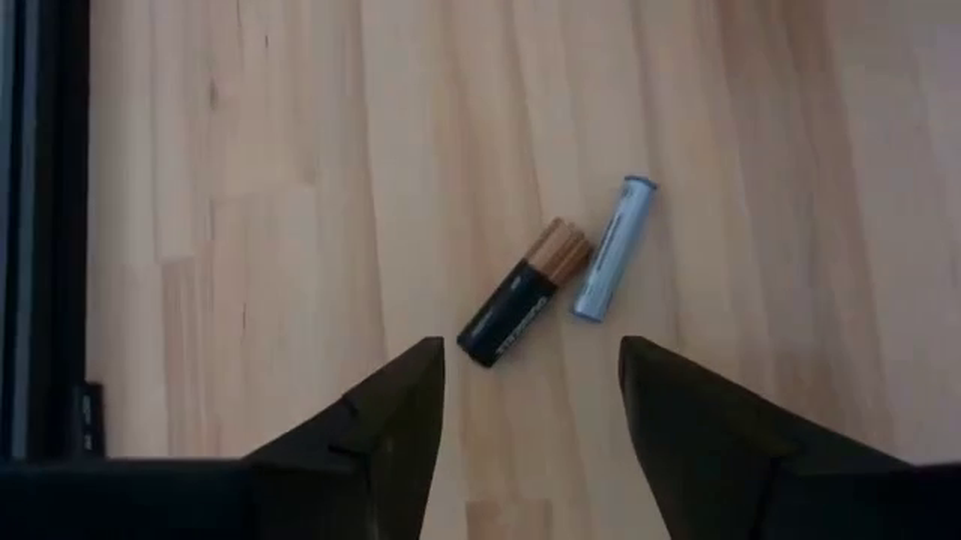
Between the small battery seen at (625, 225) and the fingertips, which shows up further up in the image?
the small battery seen at (625, 225)
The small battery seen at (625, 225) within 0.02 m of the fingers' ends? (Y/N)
N
